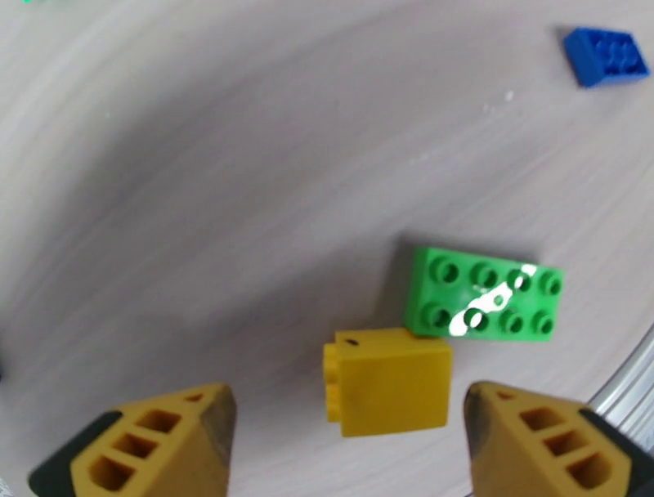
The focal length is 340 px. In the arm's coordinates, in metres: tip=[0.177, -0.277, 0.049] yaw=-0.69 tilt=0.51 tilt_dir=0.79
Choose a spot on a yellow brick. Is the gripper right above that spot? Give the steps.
Yellow brick: at (392, 380)
Spot straight below the gripper: (346, 388)
Offset right in the picture ≈ 0.015 m
Offset up in the picture ≈ 0.002 m
Picture right, in the arm's axes = (cos(yaw), sin(yaw)) = (cos(-0.69), sin(-0.69)) = (0.771, -0.637)
Picture up, in the arm's axes = (-sin(yaw), cos(yaw)) = (0.637, 0.771)
Move = offset right · picture right + offset up · picture up = 0.015 · (0.771, -0.637) + 0.002 · (0.637, 0.771) = (0.013, -0.008) m
Target = tip + move = (0.177, -0.277) + (0.013, -0.008) = (0.190, -0.285) m
Length of the move = √(0.013² + (-0.008)²) = 0.015 m
Lined up (within 0.02 m)? 0.015 < 0.02, so yes
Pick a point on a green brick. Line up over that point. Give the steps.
Green brick: at (482, 294)
Spot straight below the gripper: (346, 388)
Offset right in the picture ≈ 0.050 m
Offset up in the picture ≈ 0.029 m
Picture right, in the arm's axes = (cos(yaw), sin(yaw)) = (cos(-0.69), sin(-0.69)) = (0.771, -0.637)
Picture up, in the arm's axes = (-sin(yaw), cos(yaw)) = (0.637, 0.771)
Move = offset right · picture right + offset up · picture up = 0.050 · (0.771, -0.637) + 0.029 · (0.637, 0.771) = (0.057, -0.009) m
Target = tip + move = (0.177, -0.277) + (0.057, -0.009) = (0.234, -0.286) m
Length of the move = √(0.057² + (-0.009)²) = 0.058 m
Lined up before the move (within 0.02 m)? 0.058 ≥ 0.02, so no
